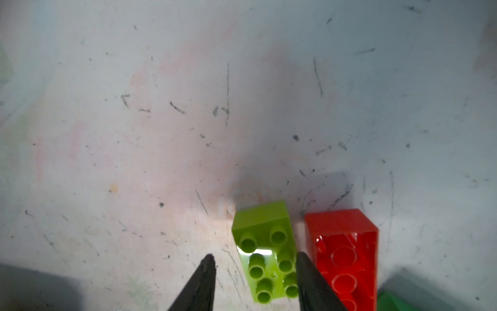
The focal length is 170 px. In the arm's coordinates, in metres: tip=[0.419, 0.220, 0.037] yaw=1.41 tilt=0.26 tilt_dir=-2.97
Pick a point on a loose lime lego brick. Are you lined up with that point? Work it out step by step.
Loose lime lego brick: at (264, 250)
Where the gripper would land: (252, 260)
Offset right in the picture ~ 0.006 m
Offset up in the picture ~ 0.005 m
Picture right, in the arm's axes = (cos(yaw), sin(yaw)) = (cos(1.41), sin(1.41)) = (0.160, 0.987)
Picture up, in the arm's axes = (-sin(yaw), cos(yaw)) = (-0.987, 0.160)
Move = offset right * picture right + offset up * picture up = 0.006 * (0.160, 0.987) + 0.005 * (-0.987, 0.160) = (-0.004, 0.007) m
New position = tip + move = (0.419, 0.220) + (-0.004, 0.007) = (0.415, 0.227) m
Length of the move = sqrt((-0.004)**2 + 0.007**2) = 0.008 m
Lined up (within 0.02 m)? 0.008 < 0.02, so yes
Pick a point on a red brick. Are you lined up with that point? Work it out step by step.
Red brick: at (344, 242)
Where the gripper would land: (252, 260)
Offset right in the picture ~ 0.048 m
Offset up in the picture ~ 0.012 m
Picture right, in the arm's axes = (cos(yaw), sin(yaw)) = (cos(1.41), sin(1.41)) = (0.160, 0.987)
Picture up, in the arm's axes = (-sin(yaw), cos(yaw)) = (-0.987, 0.160)
Move = offset right * picture right + offset up * picture up = 0.048 * (0.160, 0.987) + 0.012 * (-0.987, 0.160) = (-0.004, 0.049) m
New position = tip + move = (0.419, 0.220) + (-0.004, 0.049) = (0.415, 0.269) m
Length of the move = sqrt((-0.004)**2 + 0.049**2) = 0.049 m
Lined up (within 0.02 m)? 0.049 >= 0.02, so no
